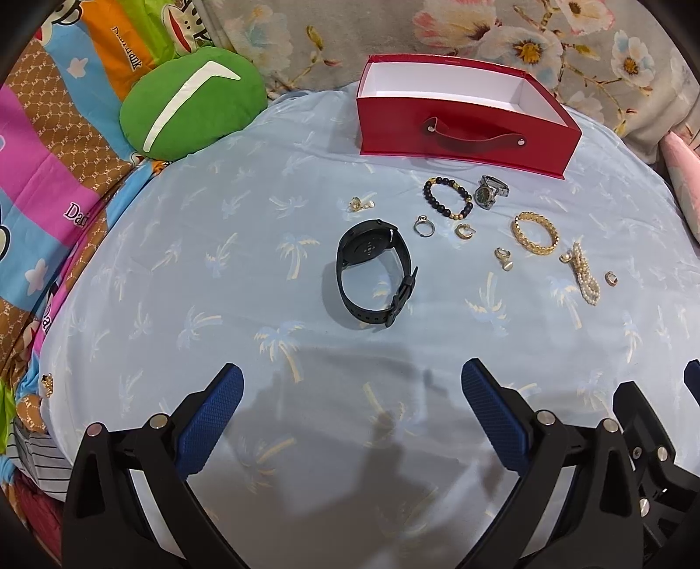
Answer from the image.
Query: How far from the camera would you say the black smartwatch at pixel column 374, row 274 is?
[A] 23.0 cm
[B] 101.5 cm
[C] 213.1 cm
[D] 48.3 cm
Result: A
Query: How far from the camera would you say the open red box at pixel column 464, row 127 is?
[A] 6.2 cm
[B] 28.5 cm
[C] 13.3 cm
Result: B
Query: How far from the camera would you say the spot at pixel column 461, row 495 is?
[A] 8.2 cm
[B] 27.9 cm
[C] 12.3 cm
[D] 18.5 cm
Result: C
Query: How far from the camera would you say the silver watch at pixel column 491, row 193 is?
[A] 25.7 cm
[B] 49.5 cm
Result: A
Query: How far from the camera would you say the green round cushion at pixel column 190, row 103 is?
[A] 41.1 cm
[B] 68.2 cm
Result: A
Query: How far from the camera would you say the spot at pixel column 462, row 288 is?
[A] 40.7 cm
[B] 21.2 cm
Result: B
